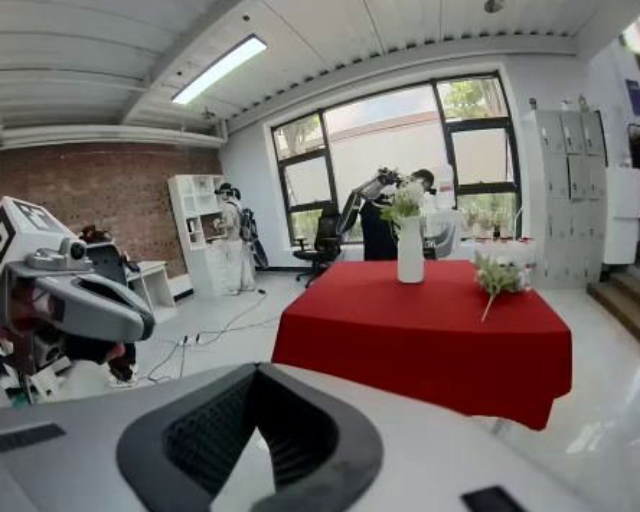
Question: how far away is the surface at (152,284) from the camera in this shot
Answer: It's about 244 centimeters away.

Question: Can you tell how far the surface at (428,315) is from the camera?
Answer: 60 centimeters from the camera.

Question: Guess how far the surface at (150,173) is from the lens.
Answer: It's about 252 centimeters away.

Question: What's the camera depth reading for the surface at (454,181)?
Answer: 282 centimeters from the camera.

